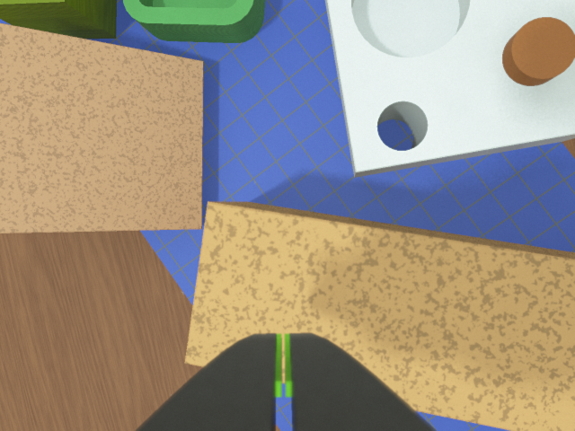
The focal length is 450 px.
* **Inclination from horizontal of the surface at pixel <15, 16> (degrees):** 90
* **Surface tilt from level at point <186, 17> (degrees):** 0
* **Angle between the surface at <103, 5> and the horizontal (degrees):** 90
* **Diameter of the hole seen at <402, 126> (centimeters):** 2.2
